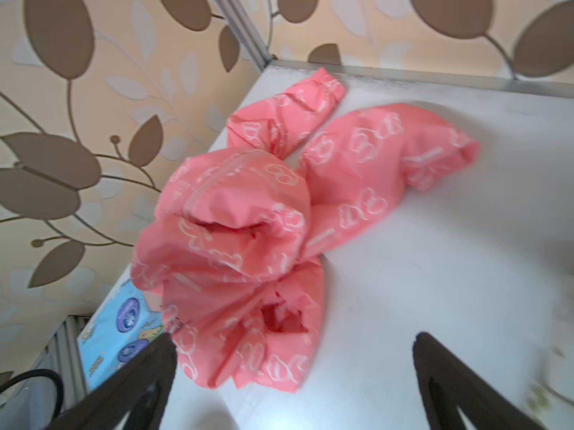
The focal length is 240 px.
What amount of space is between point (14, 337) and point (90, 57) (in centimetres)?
57.7

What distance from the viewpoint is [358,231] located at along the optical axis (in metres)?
0.301

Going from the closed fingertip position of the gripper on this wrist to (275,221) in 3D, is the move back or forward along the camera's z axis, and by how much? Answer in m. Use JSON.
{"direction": "forward", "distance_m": 0.178}

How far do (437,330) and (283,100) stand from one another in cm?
40.5

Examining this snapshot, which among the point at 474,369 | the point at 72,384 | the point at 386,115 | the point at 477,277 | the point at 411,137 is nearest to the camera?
the point at 474,369

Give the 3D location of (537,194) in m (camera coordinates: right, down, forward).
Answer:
(0.245, -0.019, 0.230)

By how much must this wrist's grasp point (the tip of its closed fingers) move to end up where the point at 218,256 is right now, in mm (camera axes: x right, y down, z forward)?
(-68, -10, 148)

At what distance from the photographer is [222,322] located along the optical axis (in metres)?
0.270

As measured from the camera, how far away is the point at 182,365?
26.5 centimetres

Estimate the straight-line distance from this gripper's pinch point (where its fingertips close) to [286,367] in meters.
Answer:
0.201

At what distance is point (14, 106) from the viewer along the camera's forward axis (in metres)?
0.396

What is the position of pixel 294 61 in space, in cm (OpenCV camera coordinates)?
(1.7, -32.0, 52.9)

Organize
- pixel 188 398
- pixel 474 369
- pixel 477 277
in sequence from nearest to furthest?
pixel 474 369 < pixel 477 277 < pixel 188 398

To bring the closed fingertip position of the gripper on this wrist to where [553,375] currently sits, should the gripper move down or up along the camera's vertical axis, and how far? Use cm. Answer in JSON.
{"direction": "down", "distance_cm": 5.4}

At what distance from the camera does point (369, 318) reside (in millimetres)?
261

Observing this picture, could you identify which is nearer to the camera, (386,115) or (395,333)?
(395,333)

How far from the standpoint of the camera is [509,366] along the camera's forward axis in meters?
0.196

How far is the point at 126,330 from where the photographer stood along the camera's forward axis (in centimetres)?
37.7

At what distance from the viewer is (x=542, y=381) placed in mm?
173

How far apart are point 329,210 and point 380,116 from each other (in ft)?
0.415

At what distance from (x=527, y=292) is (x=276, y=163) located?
269 mm

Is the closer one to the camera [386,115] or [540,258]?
[540,258]

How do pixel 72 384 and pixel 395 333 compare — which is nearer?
pixel 395 333

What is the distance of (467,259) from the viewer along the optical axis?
0.238 meters

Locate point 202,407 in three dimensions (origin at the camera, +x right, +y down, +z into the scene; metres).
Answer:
(-0.108, 0.229, 0.316)

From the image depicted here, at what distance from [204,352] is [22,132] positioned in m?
0.476

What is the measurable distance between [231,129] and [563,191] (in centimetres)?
48.3
